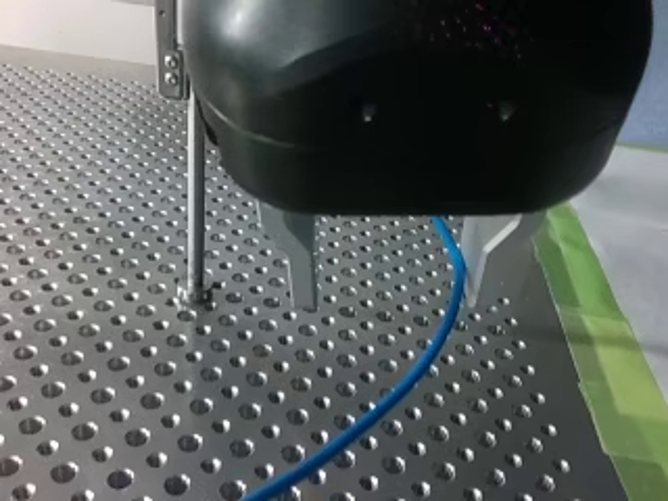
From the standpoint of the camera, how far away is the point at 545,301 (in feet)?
1.207

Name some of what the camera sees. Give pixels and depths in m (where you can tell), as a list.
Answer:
- blue cable (416, 366)
- thin post (195, 188): 0.297 m

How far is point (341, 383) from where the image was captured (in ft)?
0.934

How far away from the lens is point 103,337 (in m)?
0.292

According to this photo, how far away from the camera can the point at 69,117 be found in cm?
51.4

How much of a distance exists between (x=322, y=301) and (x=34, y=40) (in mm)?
1001

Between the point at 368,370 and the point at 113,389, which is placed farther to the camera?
the point at 368,370

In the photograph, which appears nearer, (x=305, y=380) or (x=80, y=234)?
(x=305, y=380)

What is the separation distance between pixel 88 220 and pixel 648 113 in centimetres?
71.5

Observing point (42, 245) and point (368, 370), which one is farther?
point (42, 245)

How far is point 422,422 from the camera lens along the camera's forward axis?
0.269 m

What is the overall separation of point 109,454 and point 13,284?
0.405 ft

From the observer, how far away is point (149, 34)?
109.6cm

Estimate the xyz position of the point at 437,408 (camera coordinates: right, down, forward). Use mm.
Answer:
(46, 70, 279)

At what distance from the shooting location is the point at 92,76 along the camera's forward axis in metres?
0.613

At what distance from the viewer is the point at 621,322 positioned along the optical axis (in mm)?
360

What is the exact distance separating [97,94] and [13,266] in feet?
0.935

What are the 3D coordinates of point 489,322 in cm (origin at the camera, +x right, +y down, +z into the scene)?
(8.4, 3.9, 34.1)
